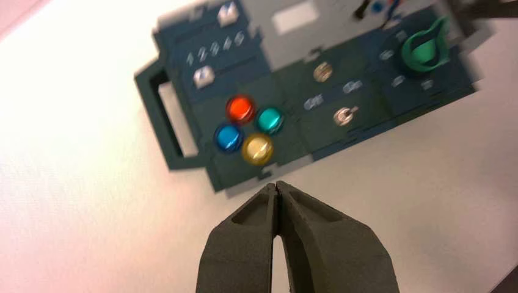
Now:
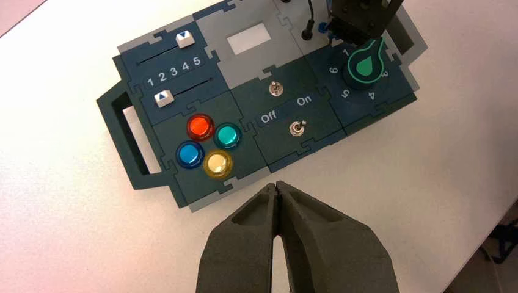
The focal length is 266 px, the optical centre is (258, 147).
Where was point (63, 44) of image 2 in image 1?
[97, 16]
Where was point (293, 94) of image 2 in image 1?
[341, 78]
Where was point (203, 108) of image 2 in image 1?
[244, 89]
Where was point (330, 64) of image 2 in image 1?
[383, 48]
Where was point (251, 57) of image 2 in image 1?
[298, 36]
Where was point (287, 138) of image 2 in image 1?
[332, 125]
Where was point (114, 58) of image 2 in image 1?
[153, 34]
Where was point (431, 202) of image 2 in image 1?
[477, 203]
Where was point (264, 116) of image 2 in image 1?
[308, 101]
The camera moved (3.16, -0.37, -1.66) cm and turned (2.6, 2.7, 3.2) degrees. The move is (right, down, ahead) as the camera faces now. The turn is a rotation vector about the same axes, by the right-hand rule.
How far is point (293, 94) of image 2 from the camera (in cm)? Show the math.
Match in image 1: (341, 78)
Lens distortion: small
Without the rotation = (341, 78) rotated by (-2.6, -2.7, -3.2) degrees = (323, 87)
Disparity in x = 323 - 293 = 30 px
Pixels from centre = 323 - 258 = 65 px
Depth = (focal length * move right - pixels from centre * move ahead) / disparity = (266 * 3.16 - 65 * (-1.66)) / 30 = (840.56 - (-107.9)) / 30 = 948.46 / 30 = 31.6 cm
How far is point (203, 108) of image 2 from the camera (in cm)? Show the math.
Match in image 1: (244, 89)
Lens distortion: small
Without the rotation = (244, 89) rotated by (-2.6, -2.7, -3.2) degrees = (229, 103)
Disparity in x = 229 - 203 = 26 px
Pixels from centre = 229 - 258 = -29 px
Depth = (focal length * move right - pixels from centre * move ahead) / disparity = (266 * 3.16 - (-29) * (-1.66)) / 26 = (840.56 - 48.14) / 26 = 792.42 / 26 = 30.5 cm
